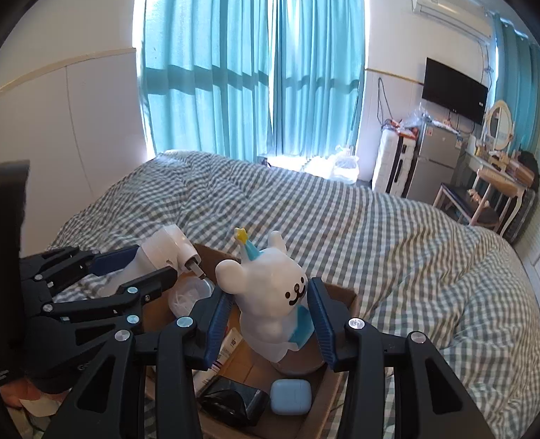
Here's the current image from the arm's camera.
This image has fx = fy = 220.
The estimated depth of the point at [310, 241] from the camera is 406 mm.
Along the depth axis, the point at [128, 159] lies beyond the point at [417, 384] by 721 mm.
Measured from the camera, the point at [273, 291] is 99 mm away.
